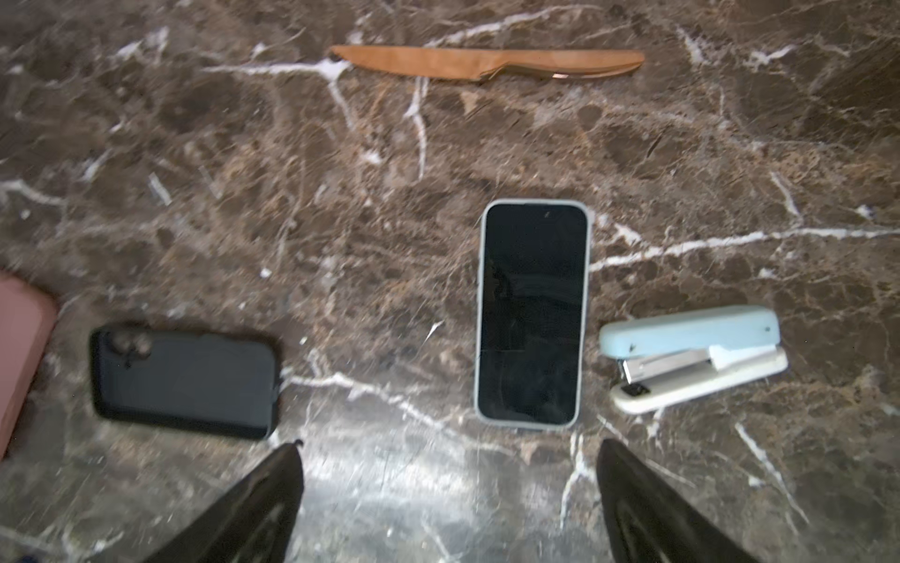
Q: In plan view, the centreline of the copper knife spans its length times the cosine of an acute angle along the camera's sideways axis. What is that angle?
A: 4°
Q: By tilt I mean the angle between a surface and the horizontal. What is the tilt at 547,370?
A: 2°
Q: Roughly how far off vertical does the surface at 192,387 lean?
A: 89°
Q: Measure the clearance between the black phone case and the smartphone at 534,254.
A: 15.4 cm
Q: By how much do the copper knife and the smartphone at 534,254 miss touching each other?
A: 8.0 cm
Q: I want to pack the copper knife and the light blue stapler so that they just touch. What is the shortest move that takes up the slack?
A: 15.4 cm
